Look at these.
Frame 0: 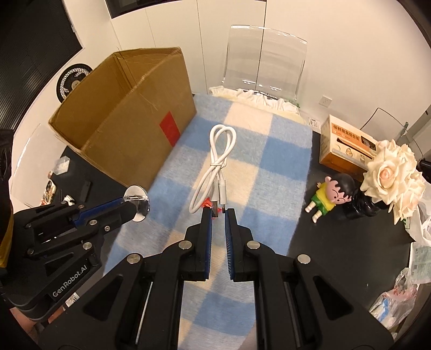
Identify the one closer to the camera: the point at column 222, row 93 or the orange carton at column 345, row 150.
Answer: The orange carton at column 345, row 150, by the look of it.
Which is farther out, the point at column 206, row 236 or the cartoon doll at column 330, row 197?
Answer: That would be the cartoon doll at column 330, row 197.
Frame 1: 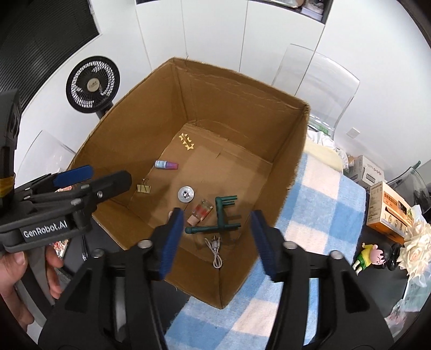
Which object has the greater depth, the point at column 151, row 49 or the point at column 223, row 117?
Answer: Looks like the point at column 151, row 49.
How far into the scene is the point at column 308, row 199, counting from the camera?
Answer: 14.7 inches.
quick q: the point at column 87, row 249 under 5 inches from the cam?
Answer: nope
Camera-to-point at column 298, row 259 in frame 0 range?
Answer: Close to 2.5 inches.
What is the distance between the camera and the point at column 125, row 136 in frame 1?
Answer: It's roughly 10.6 inches from the lens.
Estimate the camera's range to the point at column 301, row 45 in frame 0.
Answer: I'd estimate 23.3 inches.
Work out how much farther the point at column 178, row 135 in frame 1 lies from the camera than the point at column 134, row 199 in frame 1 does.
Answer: Estimated 2.7 inches.
